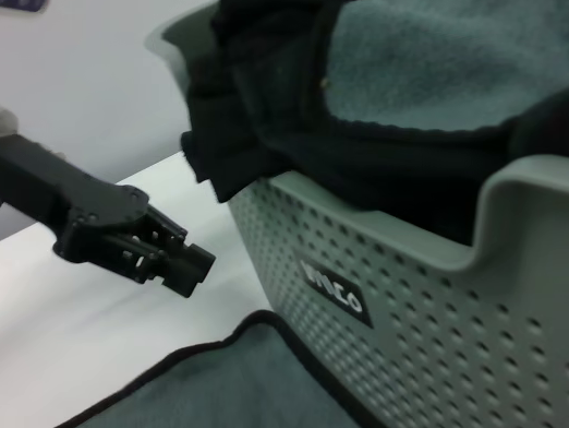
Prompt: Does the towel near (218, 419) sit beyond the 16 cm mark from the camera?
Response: yes

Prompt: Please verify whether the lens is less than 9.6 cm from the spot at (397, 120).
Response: no

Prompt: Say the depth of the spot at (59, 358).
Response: approximately 47.9 cm

